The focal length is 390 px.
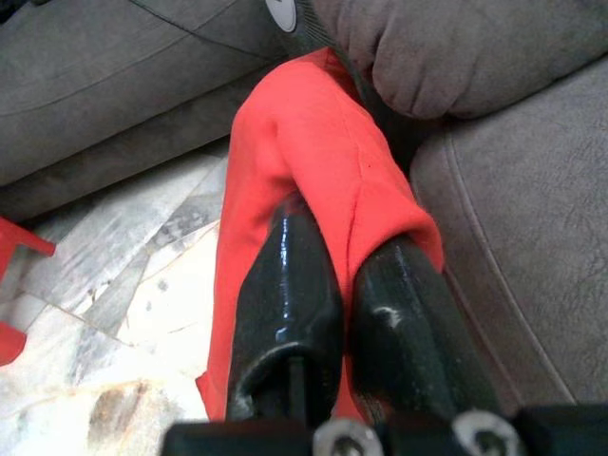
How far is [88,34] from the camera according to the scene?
72.1cm

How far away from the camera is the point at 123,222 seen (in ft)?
3.20

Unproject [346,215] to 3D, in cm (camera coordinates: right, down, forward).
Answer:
(0.7, -0.1, 6.4)

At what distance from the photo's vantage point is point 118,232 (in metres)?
0.96

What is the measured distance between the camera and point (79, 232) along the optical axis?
100.9 centimetres

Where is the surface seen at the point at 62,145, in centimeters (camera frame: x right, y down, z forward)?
(-52.6, -16.6, 83.0)

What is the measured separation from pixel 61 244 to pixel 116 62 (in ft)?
1.75

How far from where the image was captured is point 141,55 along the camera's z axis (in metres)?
0.73

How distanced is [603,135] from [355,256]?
208 mm

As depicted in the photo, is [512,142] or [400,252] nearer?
[400,252]

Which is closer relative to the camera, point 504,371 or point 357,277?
point 357,277

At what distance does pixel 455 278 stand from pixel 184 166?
0.91 metres

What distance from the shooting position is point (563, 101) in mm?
221

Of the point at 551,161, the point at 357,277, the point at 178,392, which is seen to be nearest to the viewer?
the point at 357,277

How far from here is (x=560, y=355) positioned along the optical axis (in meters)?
0.19

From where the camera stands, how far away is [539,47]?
0.22 meters

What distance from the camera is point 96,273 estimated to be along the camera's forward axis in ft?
2.94

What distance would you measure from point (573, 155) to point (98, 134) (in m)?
0.88

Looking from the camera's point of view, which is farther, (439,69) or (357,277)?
(439,69)

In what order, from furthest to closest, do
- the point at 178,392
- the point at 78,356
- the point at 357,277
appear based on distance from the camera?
the point at 78,356 → the point at 178,392 → the point at 357,277

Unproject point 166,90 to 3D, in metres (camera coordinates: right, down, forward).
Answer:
(-0.285, -0.273, 0.793)

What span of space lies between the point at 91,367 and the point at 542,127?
833mm

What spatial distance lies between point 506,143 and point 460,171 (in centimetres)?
3.1
